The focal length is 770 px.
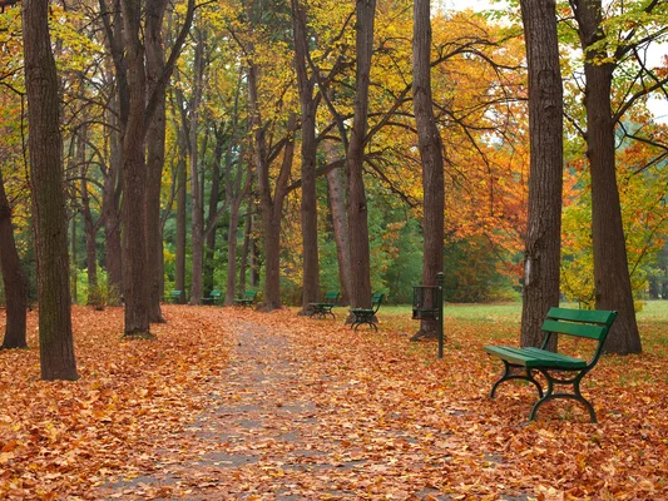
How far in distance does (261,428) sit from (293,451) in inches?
41.9

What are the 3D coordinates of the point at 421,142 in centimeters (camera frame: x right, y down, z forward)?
(183, -226, 1609)

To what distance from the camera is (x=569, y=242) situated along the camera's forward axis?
22.2 metres

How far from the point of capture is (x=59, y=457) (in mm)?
6035

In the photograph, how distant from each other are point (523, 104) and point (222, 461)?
18.9 meters

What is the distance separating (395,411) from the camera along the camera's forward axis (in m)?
8.34

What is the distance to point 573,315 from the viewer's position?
848 cm

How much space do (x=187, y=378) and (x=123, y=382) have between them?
0.90m

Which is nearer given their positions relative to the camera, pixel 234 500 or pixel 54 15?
pixel 234 500

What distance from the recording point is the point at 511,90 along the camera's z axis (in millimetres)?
20754

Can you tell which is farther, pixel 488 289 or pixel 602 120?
pixel 488 289

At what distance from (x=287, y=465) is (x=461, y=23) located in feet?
59.6

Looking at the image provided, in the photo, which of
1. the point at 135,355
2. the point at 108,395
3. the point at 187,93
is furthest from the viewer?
the point at 187,93

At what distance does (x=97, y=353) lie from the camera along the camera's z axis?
13.5 metres

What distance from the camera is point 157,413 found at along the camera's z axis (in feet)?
27.0

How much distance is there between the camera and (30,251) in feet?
90.5

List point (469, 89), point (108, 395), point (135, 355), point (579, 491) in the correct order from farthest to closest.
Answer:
point (469, 89) → point (135, 355) → point (108, 395) → point (579, 491)

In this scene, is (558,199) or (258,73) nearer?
(558,199)

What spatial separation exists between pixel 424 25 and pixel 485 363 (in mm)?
7522

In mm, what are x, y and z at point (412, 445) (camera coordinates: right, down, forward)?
(681, 1680, 6642)

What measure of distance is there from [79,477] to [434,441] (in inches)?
118

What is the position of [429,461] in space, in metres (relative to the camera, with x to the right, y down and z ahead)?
(0.75, 1.66, 6.06)

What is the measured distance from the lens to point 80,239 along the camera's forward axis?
56989 mm
